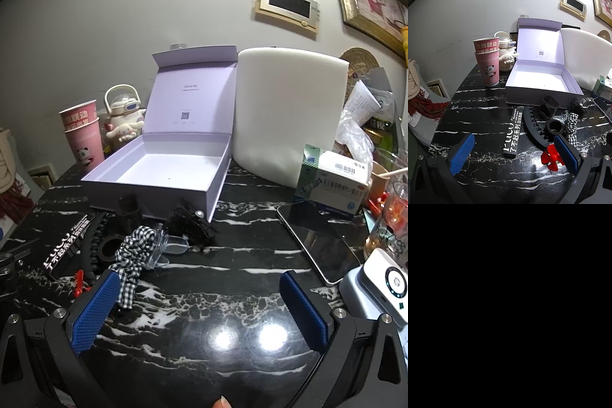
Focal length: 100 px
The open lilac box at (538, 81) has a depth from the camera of 36.3 centimeters.
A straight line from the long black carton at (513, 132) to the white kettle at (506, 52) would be 33.1 centimeters long.
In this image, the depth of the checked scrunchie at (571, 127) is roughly 15.9 centimeters.
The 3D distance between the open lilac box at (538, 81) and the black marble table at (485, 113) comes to 23.6 centimeters.
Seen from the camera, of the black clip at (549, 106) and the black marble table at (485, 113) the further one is the black marble table.
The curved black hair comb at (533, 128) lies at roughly 19.6 centimeters from the camera.
